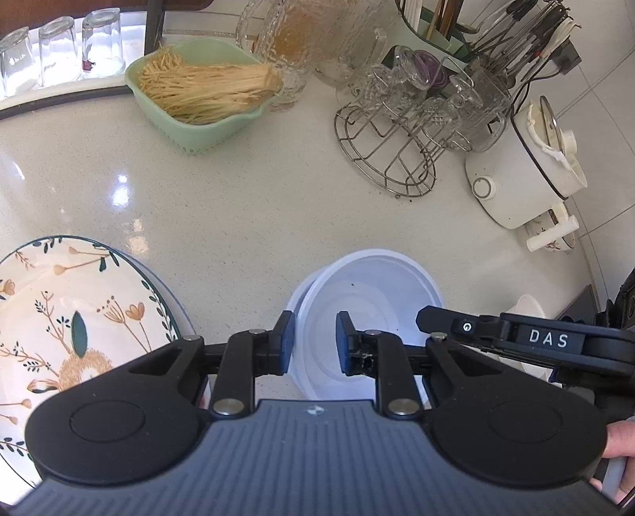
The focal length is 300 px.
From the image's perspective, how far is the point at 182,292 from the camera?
8.44 inches

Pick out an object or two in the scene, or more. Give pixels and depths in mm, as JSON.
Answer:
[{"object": "white electric pot", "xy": [528, 166], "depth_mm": 344}, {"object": "floral plate", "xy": [75, 317], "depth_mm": 147}]

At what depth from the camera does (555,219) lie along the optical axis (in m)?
0.409

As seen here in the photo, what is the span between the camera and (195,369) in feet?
0.264

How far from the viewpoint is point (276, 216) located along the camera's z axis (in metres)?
0.276

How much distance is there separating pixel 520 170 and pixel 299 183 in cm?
32.9

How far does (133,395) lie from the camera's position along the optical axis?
0.183 feet

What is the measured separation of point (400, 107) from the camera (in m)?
0.352

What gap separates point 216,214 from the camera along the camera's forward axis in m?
0.252

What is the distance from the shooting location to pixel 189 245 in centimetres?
23.2

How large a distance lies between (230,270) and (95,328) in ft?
0.393

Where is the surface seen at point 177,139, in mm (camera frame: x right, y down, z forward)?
(-123, -97, 230)

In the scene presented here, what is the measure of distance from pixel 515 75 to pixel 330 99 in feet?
1.421

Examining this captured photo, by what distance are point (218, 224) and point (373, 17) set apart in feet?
1.095

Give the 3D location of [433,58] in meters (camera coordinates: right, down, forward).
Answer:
(0.145, -0.239, 0.296)

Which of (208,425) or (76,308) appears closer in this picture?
(208,425)

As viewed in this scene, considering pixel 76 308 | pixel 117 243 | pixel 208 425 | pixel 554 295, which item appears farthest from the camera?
pixel 554 295

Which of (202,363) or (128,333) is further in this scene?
(128,333)
